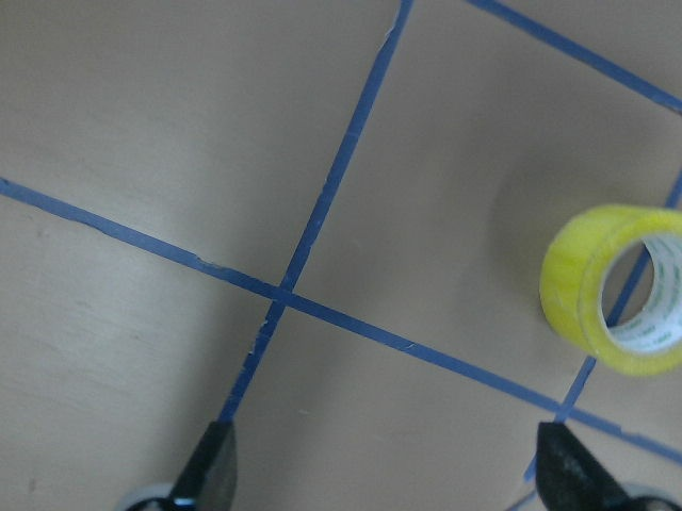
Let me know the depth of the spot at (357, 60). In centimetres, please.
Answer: It's 32.7 cm away.
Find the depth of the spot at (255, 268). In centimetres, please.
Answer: Looks like 34.1 cm.
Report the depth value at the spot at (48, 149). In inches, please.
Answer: Its depth is about 12.3 in.
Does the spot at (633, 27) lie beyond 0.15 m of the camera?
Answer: Yep
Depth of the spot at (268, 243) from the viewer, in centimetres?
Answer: The depth is 33.9 cm.
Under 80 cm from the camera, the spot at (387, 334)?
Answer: Yep
